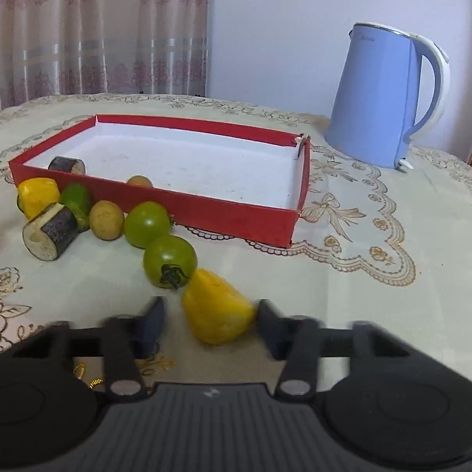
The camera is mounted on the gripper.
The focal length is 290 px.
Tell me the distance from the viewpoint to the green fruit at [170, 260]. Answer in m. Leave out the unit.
0.174
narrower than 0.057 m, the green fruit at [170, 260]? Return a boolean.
true
